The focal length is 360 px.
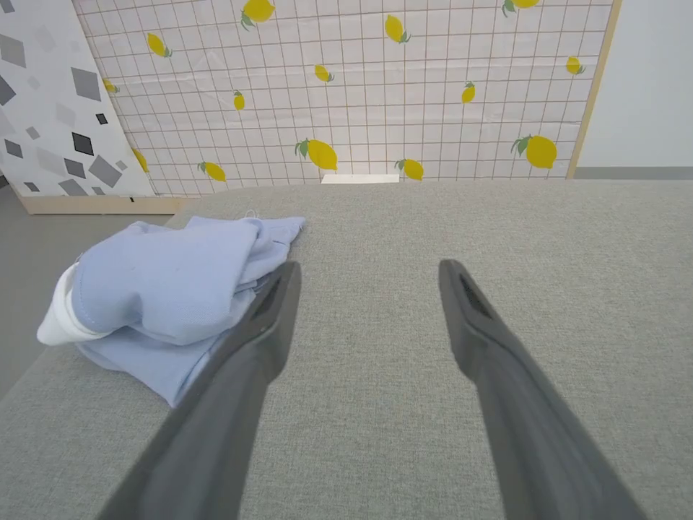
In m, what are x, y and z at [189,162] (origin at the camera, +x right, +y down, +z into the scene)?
(-0.474, -0.296, 1.059)

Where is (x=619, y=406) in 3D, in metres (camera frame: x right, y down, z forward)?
(0.169, 0.091, 0.211)

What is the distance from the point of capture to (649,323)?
0.25 meters

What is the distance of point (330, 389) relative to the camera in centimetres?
24.2

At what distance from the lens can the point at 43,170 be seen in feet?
3.76

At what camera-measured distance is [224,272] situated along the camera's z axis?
243 mm

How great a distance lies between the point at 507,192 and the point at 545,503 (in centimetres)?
43.7

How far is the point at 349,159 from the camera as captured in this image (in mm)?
989

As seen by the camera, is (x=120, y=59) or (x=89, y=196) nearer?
(x=120, y=59)

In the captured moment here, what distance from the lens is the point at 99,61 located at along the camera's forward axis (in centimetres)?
89.6

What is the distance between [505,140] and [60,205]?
1476mm

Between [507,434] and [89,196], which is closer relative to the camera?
[507,434]

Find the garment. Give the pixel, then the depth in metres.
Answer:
[176, 289], 0.225 metres

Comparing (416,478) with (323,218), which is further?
(323,218)

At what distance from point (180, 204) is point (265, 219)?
0.90 m

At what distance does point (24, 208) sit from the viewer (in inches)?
54.13

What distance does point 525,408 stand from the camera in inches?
2.50

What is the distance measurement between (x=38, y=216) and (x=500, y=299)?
1.64 meters
